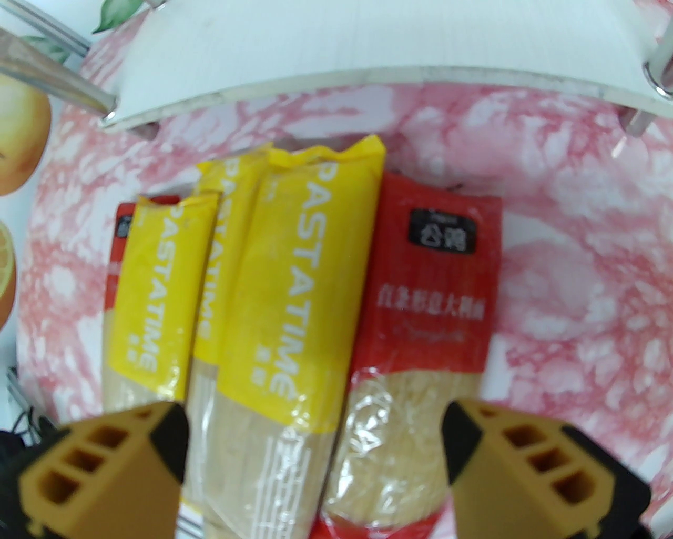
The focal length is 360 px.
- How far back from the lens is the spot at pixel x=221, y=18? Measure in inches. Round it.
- 10 in
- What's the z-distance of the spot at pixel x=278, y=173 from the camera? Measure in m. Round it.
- 0.21 m
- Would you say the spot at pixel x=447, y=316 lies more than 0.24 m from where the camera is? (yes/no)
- no
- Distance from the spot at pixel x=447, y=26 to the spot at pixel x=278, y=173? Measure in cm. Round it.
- 14 cm
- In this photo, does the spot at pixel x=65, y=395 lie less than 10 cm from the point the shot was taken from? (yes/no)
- no
